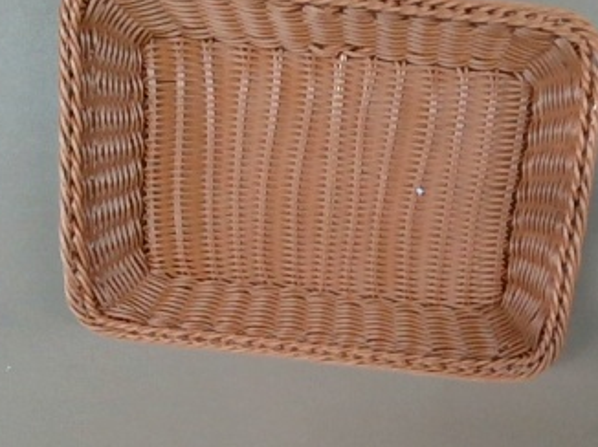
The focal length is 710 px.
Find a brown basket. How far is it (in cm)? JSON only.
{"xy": [329, 171], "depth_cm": 51.9}
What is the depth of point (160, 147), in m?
0.515
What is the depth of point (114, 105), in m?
0.483
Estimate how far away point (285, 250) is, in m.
0.535
